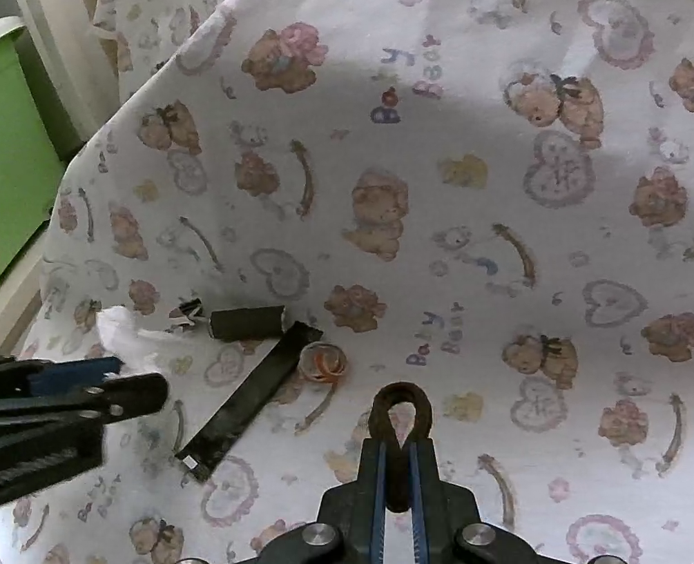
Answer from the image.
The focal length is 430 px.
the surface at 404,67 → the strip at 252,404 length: 6.6 inches
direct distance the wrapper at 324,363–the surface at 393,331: 1.5 inches
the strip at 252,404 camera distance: 8.1 inches
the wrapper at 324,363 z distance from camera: 8.2 inches
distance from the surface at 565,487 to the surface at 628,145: 5.4 inches
